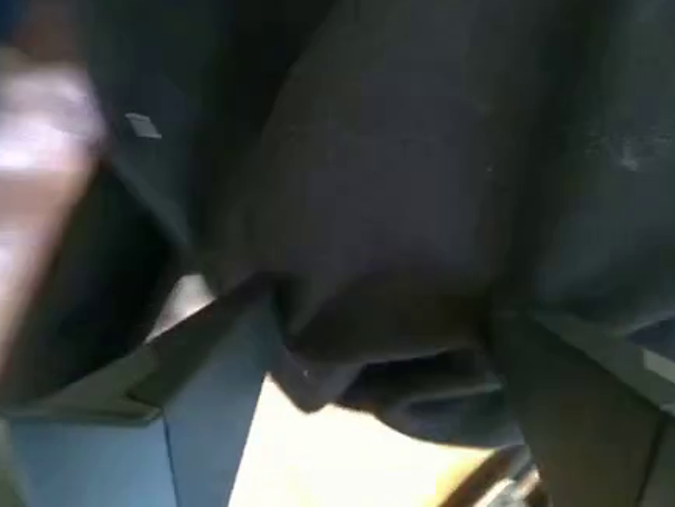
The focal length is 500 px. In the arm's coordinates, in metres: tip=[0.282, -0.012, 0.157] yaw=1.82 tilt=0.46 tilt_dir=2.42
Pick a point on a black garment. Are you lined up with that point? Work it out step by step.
Black garment: at (542, 140)
Spot straight below the gripper: (381, 312)
Offset right in the image ≈ 0.028 m
Offset up in the image ≈ 0.037 m
Image right, in the arm's axes = (cos(yaw), sin(yaw)) = (cos(1.82), sin(1.82)) = (-0.247, 0.969)
Image up, in the arm's axes = (-sin(yaw), cos(yaw)) = (-0.969, -0.247)
Move = offset right × image right + offset up × image up = 0.028 × (-0.247, 0.969) + 0.037 × (-0.969, -0.247) = (-0.043, 0.018) m
New position = tip + move = (0.282, -0.012) + (-0.043, 0.018) = (0.239, 0.006) m
Distance to move = √((-0.043)² + 0.018²) = 0.047 m
Lined up (within 0.02 m)? 0.047 ≥ 0.02, so no
